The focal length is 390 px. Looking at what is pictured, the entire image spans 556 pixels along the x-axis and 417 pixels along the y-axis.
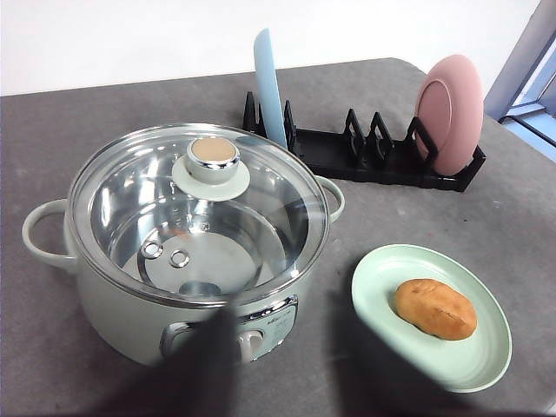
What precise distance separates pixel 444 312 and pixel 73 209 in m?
0.40

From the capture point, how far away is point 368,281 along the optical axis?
0.53 metres

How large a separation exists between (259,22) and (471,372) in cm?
75.2

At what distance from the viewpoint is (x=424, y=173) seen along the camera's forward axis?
27.68 inches

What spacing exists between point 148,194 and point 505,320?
0.47 metres

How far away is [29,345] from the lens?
388 mm

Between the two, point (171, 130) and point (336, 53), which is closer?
point (171, 130)

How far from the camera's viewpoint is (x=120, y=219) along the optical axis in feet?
1.38

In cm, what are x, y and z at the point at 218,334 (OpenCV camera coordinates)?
(-1.8, 3.2, 10.0)

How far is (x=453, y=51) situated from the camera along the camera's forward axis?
4.376 feet

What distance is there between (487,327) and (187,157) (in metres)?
0.43

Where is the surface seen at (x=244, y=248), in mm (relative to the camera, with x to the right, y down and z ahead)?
(-57, 52, 498)

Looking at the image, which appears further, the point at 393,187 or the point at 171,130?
the point at 393,187

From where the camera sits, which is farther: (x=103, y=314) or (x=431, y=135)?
(x=431, y=135)

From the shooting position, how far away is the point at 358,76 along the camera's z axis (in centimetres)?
101.9

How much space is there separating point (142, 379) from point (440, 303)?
443 mm

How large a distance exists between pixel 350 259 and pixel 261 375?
0.696ft

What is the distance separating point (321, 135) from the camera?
2.461 ft

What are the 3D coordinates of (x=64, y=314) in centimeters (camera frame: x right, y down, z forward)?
(-23.6, 11.3, 41.7)

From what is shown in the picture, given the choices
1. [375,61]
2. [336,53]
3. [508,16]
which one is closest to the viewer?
[336,53]

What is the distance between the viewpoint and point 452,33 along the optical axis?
4.128 feet

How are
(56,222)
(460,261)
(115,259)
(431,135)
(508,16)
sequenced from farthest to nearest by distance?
1. (508,16)
2. (431,135)
3. (460,261)
4. (56,222)
5. (115,259)

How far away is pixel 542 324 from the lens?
1.773 feet
